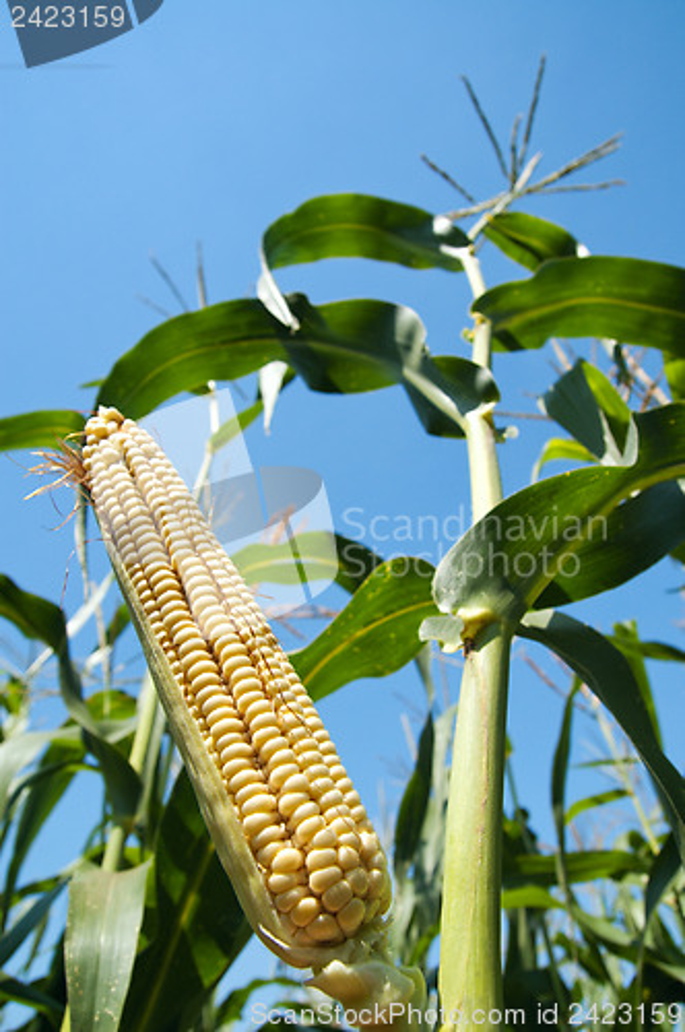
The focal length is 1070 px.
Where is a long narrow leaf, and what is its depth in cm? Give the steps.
Position in the image: (362, 234)
Endpoints: (267, 230), (467, 238)
Size in the image = sqrt((467 - 267)**2 + (238 - 230)**2) = 200 px
True size ~ 25.2 cm
Depth = focal length * true size / size in the image = 1070 * 25.2 / 200 = 134.8 cm
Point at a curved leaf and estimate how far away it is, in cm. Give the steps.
Position in the image: (308, 349)
Endpoints: (126, 353), (494, 382)
Size in the image = sqrt((494 - 126)**2 + (382 - 353)**2) = 369 px
True size ~ 42.0 cm
Depth = focal length * true size / size in the image = 1070 * 42.0 / 369 = 121.8 cm
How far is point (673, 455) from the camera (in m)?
0.966
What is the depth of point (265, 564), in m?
1.300
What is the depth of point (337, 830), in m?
0.674
